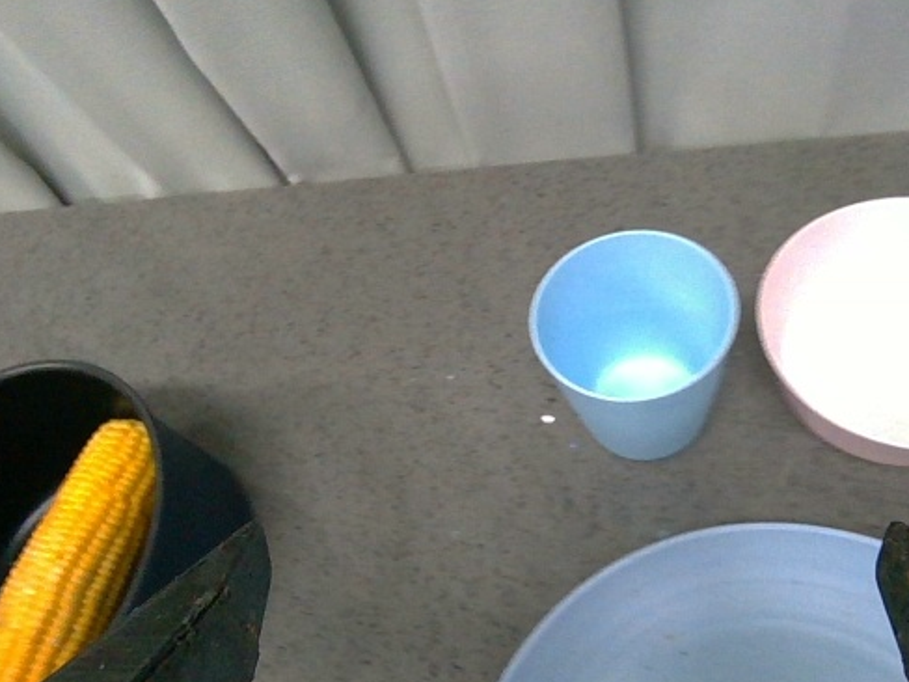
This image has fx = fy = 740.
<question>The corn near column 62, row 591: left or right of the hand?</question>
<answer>Left</answer>
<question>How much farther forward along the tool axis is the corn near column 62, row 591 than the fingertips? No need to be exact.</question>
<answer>Around 15 cm</answer>
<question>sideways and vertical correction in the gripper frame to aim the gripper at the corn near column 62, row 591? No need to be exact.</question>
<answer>20 cm to the left and 17 cm down</answer>
